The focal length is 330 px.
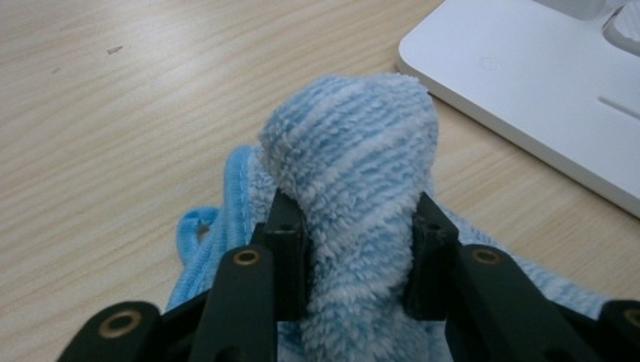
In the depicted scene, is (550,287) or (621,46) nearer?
(550,287)

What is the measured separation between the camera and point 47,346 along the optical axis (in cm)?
11.6

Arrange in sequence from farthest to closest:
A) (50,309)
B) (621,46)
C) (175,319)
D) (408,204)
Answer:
(621,46)
(50,309)
(408,204)
(175,319)

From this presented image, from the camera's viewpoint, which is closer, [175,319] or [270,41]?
[175,319]

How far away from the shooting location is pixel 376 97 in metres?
0.089

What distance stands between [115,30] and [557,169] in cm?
25.4

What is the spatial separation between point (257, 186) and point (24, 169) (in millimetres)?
123

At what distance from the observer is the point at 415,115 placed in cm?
8.9

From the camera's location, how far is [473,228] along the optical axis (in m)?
0.126

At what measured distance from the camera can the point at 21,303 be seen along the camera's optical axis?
12.3 centimetres

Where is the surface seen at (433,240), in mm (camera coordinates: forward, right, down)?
(74, 26, 13)

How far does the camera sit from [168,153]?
0.156 m

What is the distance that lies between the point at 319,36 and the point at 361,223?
0.491 feet

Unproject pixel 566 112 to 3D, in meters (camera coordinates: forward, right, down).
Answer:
(0.149, 0.113, -0.032)

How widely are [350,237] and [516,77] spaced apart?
135 mm

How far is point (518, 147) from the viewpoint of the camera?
15.6 centimetres

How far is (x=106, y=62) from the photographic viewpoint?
0.608 feet

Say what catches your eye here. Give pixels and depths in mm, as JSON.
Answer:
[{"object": "cloth", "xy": [355, 159], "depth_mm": 84}]
